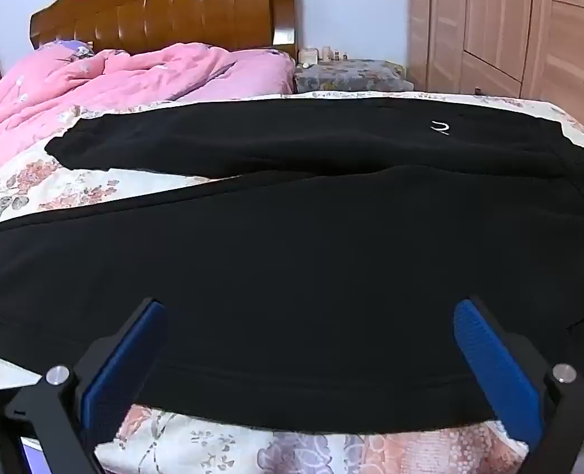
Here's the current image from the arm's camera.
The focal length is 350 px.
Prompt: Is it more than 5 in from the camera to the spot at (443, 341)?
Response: yes

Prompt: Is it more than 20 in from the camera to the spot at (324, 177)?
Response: no

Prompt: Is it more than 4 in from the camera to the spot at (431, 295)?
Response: yes

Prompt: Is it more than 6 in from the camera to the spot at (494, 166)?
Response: yes

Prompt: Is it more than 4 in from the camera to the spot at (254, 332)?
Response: yes

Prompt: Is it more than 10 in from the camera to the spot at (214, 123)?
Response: yes

